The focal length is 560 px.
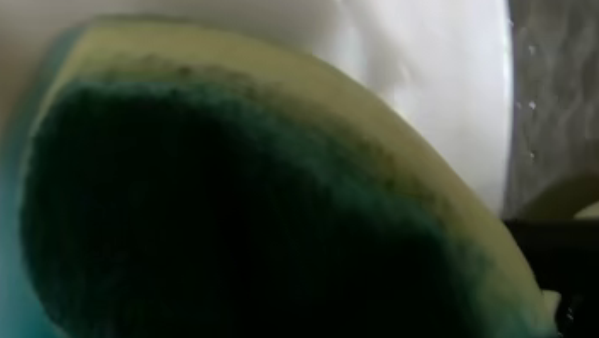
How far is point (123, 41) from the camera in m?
0.07

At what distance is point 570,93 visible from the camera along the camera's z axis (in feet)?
0.61

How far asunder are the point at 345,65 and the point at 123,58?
53mm

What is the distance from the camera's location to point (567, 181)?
208 mm

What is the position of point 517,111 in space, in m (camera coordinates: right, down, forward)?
(0.060, -0.016, 0.167)

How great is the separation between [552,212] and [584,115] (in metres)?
0.03

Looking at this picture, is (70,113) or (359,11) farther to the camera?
(359,11)

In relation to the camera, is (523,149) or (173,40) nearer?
(173,40)

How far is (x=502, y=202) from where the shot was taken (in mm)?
178

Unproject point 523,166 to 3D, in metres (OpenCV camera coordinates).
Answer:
(0.066, -0.001, 0.180)

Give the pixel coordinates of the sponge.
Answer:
(255, 272)

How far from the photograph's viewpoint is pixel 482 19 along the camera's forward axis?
14.0 cm

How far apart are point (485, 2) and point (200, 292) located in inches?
4.08

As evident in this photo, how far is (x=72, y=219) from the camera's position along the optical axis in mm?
70

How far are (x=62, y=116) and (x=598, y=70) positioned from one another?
0.592ft

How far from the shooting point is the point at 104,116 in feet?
0.23

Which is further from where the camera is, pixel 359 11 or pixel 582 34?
pixel 582 34

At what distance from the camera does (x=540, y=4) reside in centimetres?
15.8
